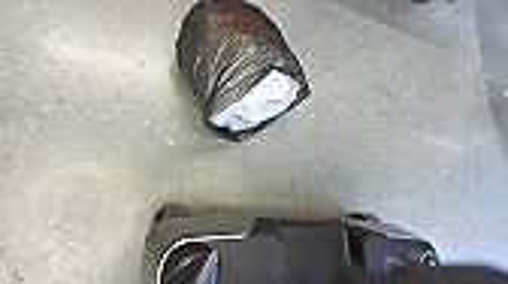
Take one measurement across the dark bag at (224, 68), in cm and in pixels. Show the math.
Physical size ≈ 23.2 cm
Endpoints: (195, 87), (279, 34)
Apparent size = sqrt((279 - 195)^2 + (87 - 34)^2) = 99 px
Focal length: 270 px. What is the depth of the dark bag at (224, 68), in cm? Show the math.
Depth = focal length * physical size / apparent size = 270 * 23.2 / 99 = 63.3 cm
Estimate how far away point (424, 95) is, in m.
1.164
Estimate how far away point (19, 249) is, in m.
0.616
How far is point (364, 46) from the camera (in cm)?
105.3
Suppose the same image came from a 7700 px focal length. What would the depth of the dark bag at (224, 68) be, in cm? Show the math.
Depth = focal length * physical size / apparent size = 7700 * 23.2 / 99 = 1804.4 cm
